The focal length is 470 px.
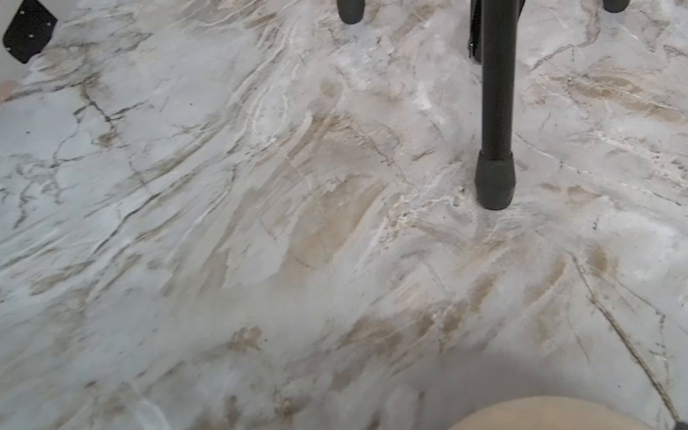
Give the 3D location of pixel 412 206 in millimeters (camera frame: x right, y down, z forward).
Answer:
(33, -4, 219)

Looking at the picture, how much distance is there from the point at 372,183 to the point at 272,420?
0.10 m

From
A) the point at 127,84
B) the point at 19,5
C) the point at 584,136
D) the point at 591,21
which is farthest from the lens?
the point at 19,5

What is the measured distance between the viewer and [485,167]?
0.633 ft

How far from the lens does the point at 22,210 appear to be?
0.893ft

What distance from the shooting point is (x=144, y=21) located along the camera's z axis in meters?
0.36

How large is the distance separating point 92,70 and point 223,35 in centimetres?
8.2

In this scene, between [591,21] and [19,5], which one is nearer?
[591,21]

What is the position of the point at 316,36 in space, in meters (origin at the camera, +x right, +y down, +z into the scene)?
(-0.016, -0.109, 0.312)

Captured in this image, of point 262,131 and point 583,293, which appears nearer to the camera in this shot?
point 583,293

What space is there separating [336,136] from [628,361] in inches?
6.73

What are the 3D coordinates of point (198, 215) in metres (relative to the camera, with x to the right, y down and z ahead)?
(-0.066, -0.001, 0.245)

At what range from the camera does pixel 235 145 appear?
10.54 inches

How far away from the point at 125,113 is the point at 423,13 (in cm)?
18.9

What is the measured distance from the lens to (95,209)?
26.1 centimetres

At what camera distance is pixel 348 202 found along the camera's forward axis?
22.9 centimetres

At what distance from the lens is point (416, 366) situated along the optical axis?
178 millimetres

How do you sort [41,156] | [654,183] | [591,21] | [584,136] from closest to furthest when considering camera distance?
[654,183]
[584,136]
[591,21]
[41,156]

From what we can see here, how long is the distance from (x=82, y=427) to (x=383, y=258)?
0.12 meters

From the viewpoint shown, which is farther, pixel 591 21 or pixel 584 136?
pixel 591 21

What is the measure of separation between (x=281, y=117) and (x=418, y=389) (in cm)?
16.1

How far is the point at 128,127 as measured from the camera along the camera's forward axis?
29.3 centimetres

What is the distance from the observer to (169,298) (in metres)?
0.22
